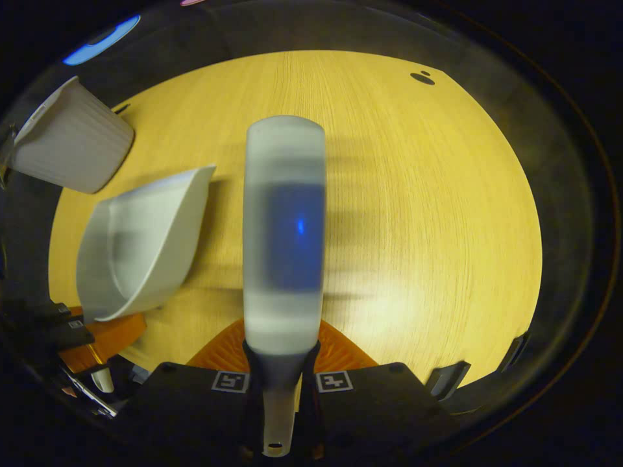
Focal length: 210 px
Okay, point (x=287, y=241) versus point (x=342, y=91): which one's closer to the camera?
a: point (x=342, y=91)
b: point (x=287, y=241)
b: point (x=287, y=241)
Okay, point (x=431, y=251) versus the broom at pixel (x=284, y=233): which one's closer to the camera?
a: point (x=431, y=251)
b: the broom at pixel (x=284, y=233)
b: the broom at pixel (x=284, y=233)
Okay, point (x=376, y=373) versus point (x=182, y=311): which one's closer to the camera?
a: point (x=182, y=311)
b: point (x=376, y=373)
b: point (x=376, y=373)
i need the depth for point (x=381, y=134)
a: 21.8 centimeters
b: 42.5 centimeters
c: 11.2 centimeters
a: 21.8 centimeters
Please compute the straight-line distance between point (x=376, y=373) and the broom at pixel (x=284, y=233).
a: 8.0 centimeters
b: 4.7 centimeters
a: 8.0 centimeters
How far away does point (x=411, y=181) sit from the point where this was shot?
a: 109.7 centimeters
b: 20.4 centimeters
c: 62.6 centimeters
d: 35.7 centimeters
b: 20.4 centimeters
